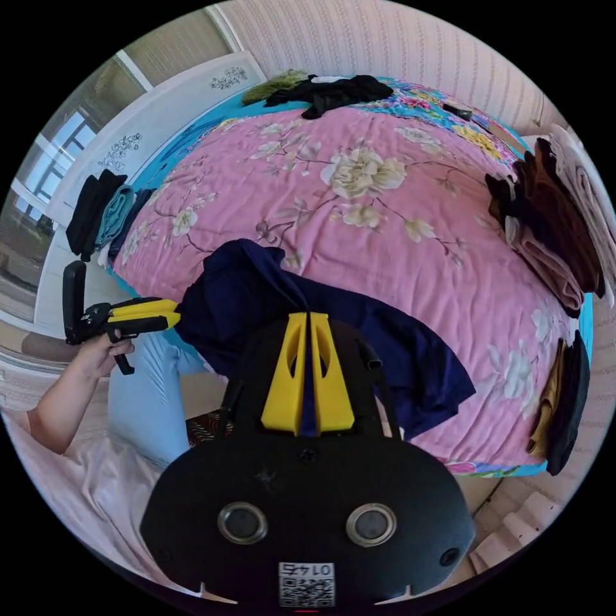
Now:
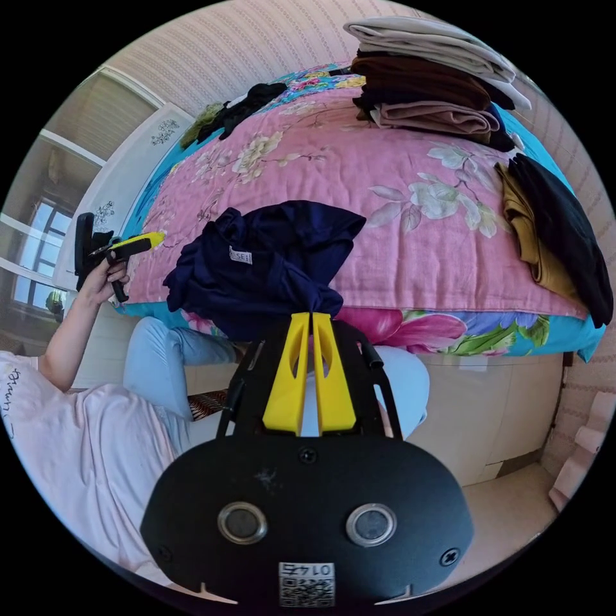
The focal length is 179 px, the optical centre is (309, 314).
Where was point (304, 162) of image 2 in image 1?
[441, 255]
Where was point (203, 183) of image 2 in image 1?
[268, 170]
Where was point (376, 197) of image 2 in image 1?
[488, 362]
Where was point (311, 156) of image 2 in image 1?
[448, 250]
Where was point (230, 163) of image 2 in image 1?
[318, 163]
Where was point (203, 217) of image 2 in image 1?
[266, 236]
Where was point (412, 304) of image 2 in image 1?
[457, 459]
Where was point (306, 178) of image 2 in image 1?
[440, 288]
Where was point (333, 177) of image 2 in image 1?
[465, 306]
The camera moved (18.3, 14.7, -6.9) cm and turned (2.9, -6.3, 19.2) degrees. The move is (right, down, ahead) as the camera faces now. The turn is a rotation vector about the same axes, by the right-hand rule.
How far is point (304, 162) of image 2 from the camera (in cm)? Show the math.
Match in image 1: (441, 255)
Lens distortion: too large to triangulate
Depth ~ 26.6 cm
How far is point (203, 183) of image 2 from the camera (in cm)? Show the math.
Match in image 1: (268, 170)
Lens distortion: too large to triangulate
Depth ~ 41.7 cm
